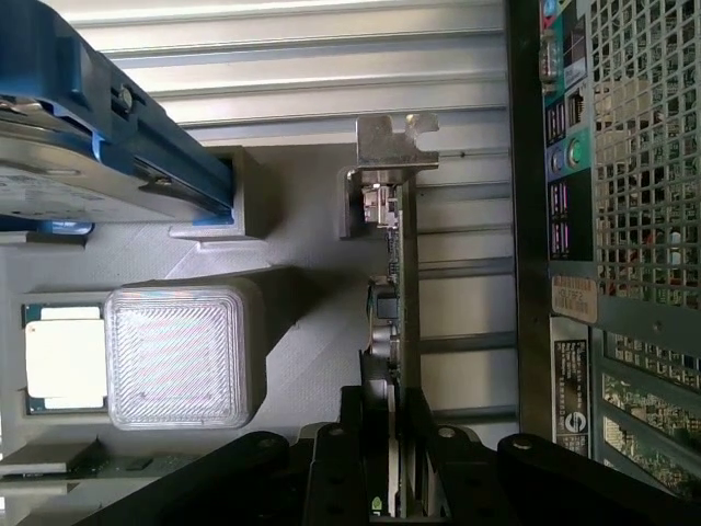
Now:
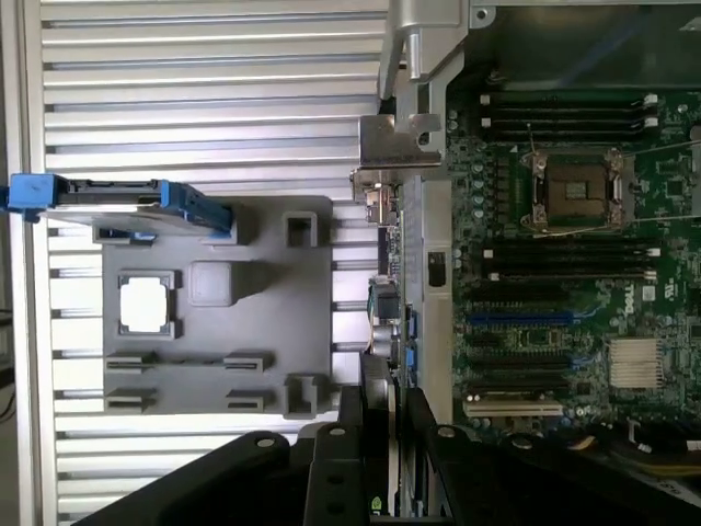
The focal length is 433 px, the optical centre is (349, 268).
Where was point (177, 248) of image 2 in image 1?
[133, 247]
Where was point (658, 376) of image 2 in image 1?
out of view
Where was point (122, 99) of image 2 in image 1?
out of view
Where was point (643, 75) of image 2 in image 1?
out of view
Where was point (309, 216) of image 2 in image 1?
hidden
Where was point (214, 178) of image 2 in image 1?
[197, 115]
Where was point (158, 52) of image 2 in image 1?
out of view
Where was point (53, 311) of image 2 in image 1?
out of view
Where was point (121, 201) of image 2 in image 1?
out of view
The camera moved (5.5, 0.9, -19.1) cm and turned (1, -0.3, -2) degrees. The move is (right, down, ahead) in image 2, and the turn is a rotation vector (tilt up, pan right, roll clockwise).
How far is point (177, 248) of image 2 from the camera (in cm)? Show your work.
Same point in image 1: (133, 247)
Lens distortion: small
Without the rotation = (133, 247) rotated by (-1, 0.3, 2) degrees = (137, 247)
Disparity in x = 137 - 177 = -40 px
Pixels from centre = 137 - 349 = -212 px
Depth = (focal length * move right - pixels from centre * move ahead) / disparity = (433 * 5.5 - (-212) * (-19.1)) / (-40) = (2381.5 - 4049.2) / (-40) = -1667.7 / (-40) = 41.7 cm
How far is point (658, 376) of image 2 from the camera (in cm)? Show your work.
Same point in image 1: out of view, so can't triangulate
Depth ≈ 38.6 cm
